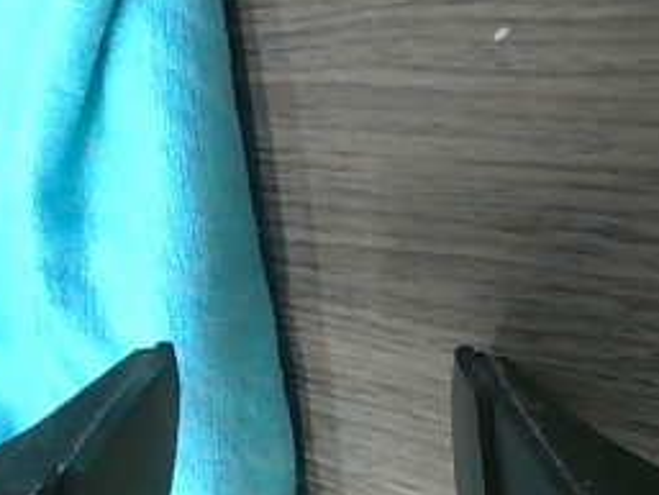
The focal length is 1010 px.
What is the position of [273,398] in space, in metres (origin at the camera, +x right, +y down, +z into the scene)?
(-0.010, 0.027, 0.178)

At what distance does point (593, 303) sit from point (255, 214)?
6.6cm

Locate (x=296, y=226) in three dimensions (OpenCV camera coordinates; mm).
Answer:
(-6, -3, 172)

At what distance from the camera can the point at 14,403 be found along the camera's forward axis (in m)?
0.24

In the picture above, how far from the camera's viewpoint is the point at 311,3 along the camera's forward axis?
0.511ft

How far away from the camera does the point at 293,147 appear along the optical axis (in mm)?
167

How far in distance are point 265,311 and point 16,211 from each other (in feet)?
0.17

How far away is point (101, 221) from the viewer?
175mm

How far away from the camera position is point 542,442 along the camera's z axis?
104 millimetres

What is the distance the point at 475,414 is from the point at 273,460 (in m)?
0.06

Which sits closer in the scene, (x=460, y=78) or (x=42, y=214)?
(x=460, y=78)

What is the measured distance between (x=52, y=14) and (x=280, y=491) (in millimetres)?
91

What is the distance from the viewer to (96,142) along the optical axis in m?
0.17

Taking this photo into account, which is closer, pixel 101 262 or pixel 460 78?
pixel 460 78

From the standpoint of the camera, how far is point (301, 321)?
0.583 feet

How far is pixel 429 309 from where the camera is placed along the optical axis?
0.16 metres

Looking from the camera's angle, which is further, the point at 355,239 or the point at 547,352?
the point at 355,239

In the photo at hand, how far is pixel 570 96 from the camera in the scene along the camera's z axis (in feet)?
0.43

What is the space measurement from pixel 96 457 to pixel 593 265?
7.0cm

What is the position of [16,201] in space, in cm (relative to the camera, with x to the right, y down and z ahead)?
(-5.8, -0.9, 18.5)
